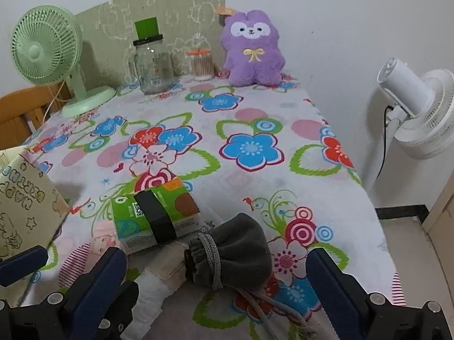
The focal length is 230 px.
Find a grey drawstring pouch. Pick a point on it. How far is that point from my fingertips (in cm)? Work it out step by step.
Where the fingertips would meet: pixel (217, 249), depth ≈ 12.9 cm
Grey drawstring pouch: pixel (239, 244), depth ≈ 14.8 cm
Forward = object depth - fingertip depth = 14.8 - 12.9 = 1.9 cm
Right of the fingertips ≈ 1.5 cm
Down from the fingertips ≈ 0.2 cm
Straight-line distance = sqrt(forward^2 + right^2 + down^2) = sqrt(1.9^2 + 1.5^2 + 0.2^2) = 2.4 cm
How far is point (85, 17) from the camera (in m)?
0.47
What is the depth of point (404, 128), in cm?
45.4
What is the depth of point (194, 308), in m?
0.15
